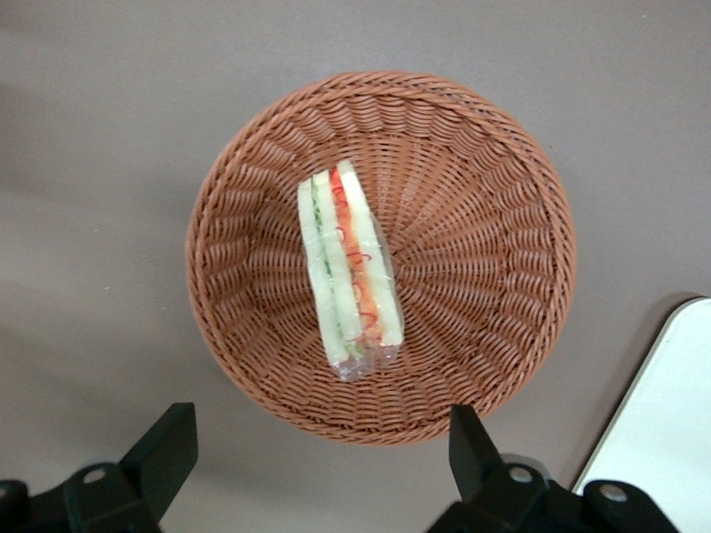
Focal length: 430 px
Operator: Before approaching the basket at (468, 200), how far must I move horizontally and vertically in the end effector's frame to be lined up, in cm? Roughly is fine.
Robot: right by 10, up by 8
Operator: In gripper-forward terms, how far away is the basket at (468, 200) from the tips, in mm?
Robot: 199
